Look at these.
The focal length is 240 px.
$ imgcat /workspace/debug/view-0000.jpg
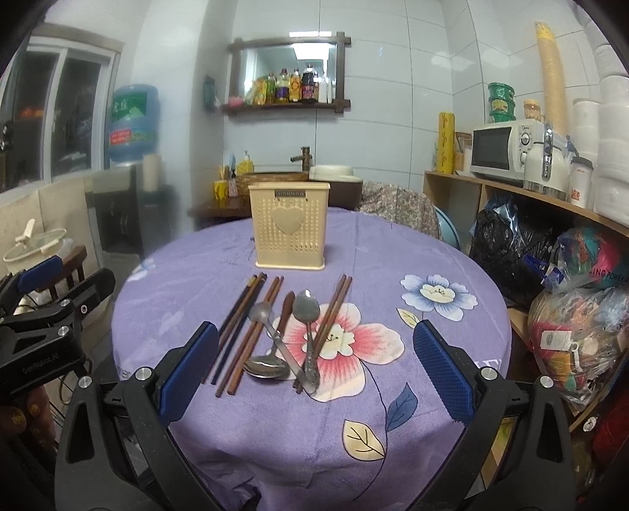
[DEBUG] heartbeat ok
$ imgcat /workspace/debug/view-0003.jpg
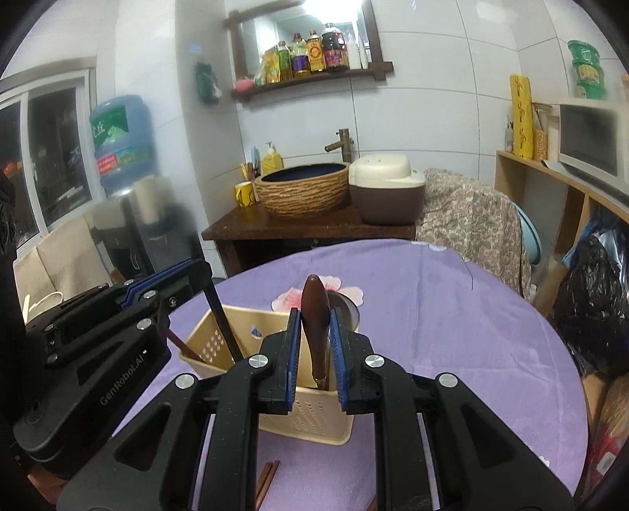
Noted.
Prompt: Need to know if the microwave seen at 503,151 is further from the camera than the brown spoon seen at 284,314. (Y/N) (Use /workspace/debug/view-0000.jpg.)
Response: Y

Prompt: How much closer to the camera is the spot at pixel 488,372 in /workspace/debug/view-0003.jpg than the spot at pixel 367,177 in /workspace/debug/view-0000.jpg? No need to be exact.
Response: 46 inches

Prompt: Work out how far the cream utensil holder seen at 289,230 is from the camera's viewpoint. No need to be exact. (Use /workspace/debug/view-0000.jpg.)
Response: ~17 inches

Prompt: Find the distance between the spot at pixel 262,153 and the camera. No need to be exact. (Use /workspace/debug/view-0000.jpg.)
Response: ~54 inches

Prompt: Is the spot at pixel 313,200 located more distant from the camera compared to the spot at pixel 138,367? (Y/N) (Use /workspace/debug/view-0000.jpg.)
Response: Y

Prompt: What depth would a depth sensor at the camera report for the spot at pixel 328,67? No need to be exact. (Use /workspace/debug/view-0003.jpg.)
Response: ~30 inches

